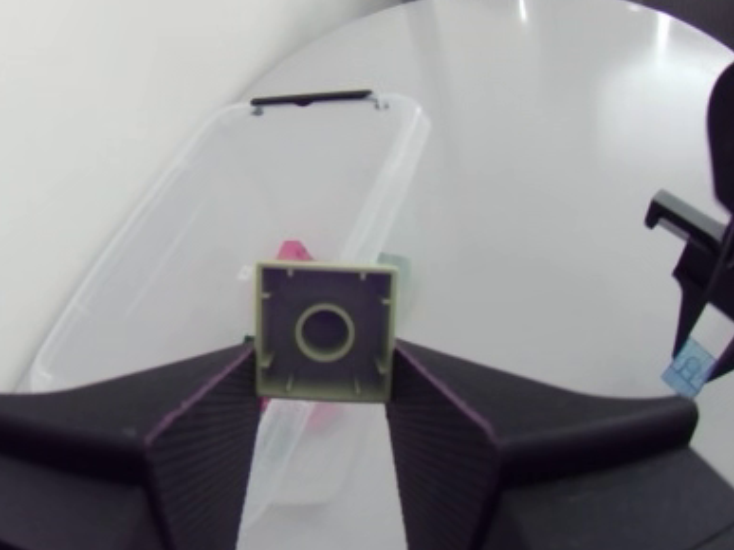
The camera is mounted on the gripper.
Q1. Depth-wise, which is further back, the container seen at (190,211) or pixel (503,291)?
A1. pixel (503,291)

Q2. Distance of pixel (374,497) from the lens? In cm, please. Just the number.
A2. 29.7

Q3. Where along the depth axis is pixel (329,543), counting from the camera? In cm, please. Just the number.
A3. 28.1

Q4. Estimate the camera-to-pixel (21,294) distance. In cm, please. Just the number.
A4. 44.7

